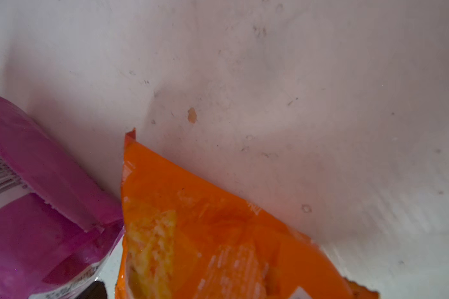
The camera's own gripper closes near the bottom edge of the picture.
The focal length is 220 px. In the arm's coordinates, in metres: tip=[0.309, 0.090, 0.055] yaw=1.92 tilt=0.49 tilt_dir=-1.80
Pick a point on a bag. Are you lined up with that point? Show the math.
Bag: at (8, 214)
Spot straight below the gripper: (225, 245)
Error right in the image ≈ -0.093 m
Error up in the image ≈ 0.026 m
Image right, in the arm's axes = (cos(yaw), sin(yaw)) = (cos(1.92), sin(1.92)) = (-0.342, 0.940)
Image up, in the arm's axes = (-sin(yaw), cos(yaw)) = (-0.940, -0.342)
Move = error right × image right + error up × image up = -0.093 × (-0.342, 0.940) + 0.026 × (-0.940, -0.342) = (0.007, -0.096) m
Target = tip + move = (0.309, 0.090) + (0.007, -0.096) = (0.316, -0.006) m
Distance to move = √(0.007² + (-0.096)²) = 0.096 m
Lined up (within 0.02 m)? 0.096 ≥ 0.02, so no
